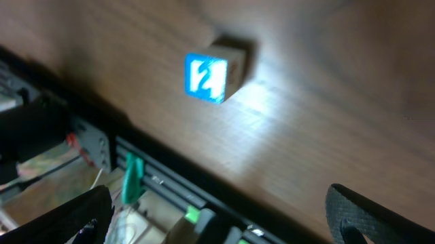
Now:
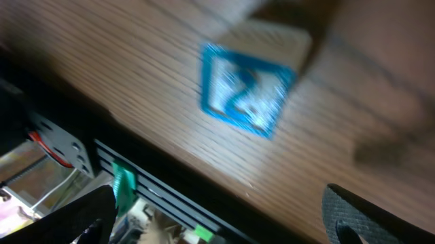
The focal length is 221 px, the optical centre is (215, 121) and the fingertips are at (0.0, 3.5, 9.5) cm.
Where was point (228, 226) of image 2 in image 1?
[213, 199]
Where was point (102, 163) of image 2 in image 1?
[119, 160]
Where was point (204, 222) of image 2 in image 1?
[194, 200]
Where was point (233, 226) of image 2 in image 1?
[218, 198]
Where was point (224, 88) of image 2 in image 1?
[195, 78]
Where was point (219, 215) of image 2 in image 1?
[206, 191]
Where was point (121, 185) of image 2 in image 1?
[131, 174]
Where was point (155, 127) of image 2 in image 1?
[160, 125]
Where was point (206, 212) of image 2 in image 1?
[197, 190]
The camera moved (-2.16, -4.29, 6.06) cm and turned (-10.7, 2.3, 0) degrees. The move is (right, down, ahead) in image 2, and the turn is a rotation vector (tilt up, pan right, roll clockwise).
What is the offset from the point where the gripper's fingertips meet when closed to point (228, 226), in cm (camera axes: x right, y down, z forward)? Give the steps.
Match in image 1: (213, 199)
Lens distortion: small
Without the rotation = (213, 199) rotated by (10.7, -2.3, 0) degrees = (204, 155)
Parallax in y = 155 − 226 = -71 px
Pixels from centre = 155 − 121 = 34 px
Depth = (focal length × move down − pixels from centre × move ahead) / parallax = (221 × (-4.29) − 34 × 6.06) / (-71) = (-948.09 − 206.04) / (-71) = -1154.13 / (-71) = 16.3 cm
Right of the camera = (x − centre x) × depth / focal length = (228 − 215) × 16.3 / 221 = 1.0 cm
Down from the camera = (y − centre y) × depth / focal length = (226 − 121) × 16.3 / 221 = 7.7 cm
From the fingertips = (right, down, depth) − fingertips = (1.0, 7.7, 16.3) − (0.0, 3.5, 9.5) = (1.0, 4.2, 6.8) cm
Between the fingers? no
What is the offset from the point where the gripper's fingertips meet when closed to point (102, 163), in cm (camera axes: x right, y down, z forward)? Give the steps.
Match in image 1: (119, 160)
Lens distortion: small
Without the rotation = (119, 160) rotated by (10.7, -2.3, 0) degrees = (110, 119)
Parallax in y = 119 − 163 = -44 px
Pixels from centre = 119 − 121 = -2 px
Depth = (focal length × move down − pixels from centre × move ahead) / parallax = (221 × (-4.29) − (-2) × 6.06) / (-44) = (-948.09 − (-12.12)) / (-44) = -935.97 / (-44) = 21.3 cm
Right of the camera = (x − centre x) × depth / focal length = (102 − 215) × 21.3 / 221 = -10.9 cm
Down from the camera = (y − centre y) × depth / focal length = (163 − 121) × 21.3 / 221 = 4.0 cm
From the fingertips = (right, down, depth) − fingertips = (-10.9, 4.0, 21.3) − (0.0, 3.5, 9.5) = (-10.9, 0.5, 11.8) cm
Between the fingers? no
